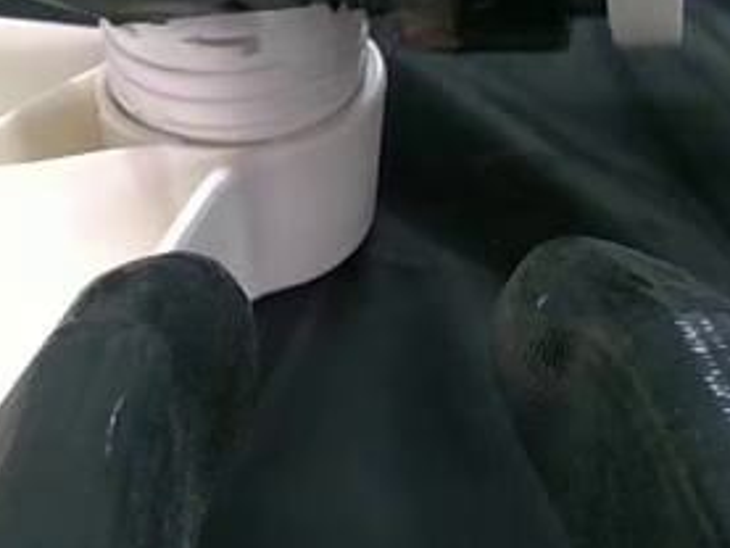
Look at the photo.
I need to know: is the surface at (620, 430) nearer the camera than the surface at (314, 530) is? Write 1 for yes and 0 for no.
1
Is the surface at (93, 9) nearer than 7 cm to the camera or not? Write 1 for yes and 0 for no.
0
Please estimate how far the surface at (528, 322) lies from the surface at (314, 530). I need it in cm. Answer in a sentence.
From the surface at (528, 322) to the surface at (314, 530) it is 8.1 cm.
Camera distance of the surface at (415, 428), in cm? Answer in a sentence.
In this image, the depth of the surface at (415, 428) is roughly 18.2 cm.
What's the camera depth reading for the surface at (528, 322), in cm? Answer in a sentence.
From the lens, the surface at (528, 322) is about 9.6 cm away.
